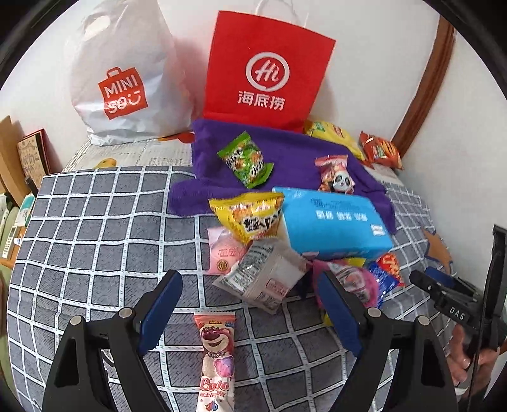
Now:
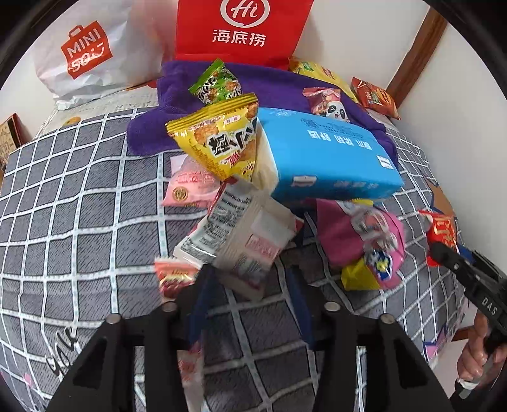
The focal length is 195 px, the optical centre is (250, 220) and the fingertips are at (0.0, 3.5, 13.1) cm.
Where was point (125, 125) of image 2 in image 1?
[162, 181]
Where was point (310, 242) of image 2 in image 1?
[310, 296]
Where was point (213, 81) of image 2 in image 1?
[240, 152]
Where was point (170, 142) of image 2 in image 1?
[205, 208]
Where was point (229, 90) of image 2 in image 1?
[253, 161]
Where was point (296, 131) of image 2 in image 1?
[306, 212]
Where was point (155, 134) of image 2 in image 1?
[193, 200]
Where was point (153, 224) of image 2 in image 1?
[193, 277]
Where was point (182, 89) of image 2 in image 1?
[212, 154]
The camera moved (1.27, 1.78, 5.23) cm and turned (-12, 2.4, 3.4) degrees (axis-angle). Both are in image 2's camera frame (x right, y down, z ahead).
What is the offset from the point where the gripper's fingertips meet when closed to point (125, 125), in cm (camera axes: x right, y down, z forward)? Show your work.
In image 1: (162, 181)
Lens distortion: too large to triangulate
Estimated depth ~ 18.1 cm
Right of the camera ~ -15.2 cm
Down from the camera ~ -11.6 cm
From the fingertips = (right, down, depth) - fingertips = (-15.2, -11.6, 18.1) - (0.0, 3.5, 13.1) = (-15.2, -15.1, 5.0) cm
Is that point where the fingertips would close? no
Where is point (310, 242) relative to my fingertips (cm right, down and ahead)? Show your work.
In image 1: (310, 296)
Lens distortion: small
Without the rotation = (310, 296) rotated by (12, -2.4, -3.4) degrees = (301, 248)
Disparity in x = 301 - 310 = -9 px, too small to triangulate
Estimated depth ~ 16.1 cm
Right of the camera ~ 5.1 cm
Down from the camera ~ 1.9 cm
From the fingertips = (right, down, depth) - fingertips = (5.1, 1.9, 16.1) - (0.0, 3.5, 13.1) = (5.1, -1.6, 3.0) cm
Is that point where the fingertips would close? no
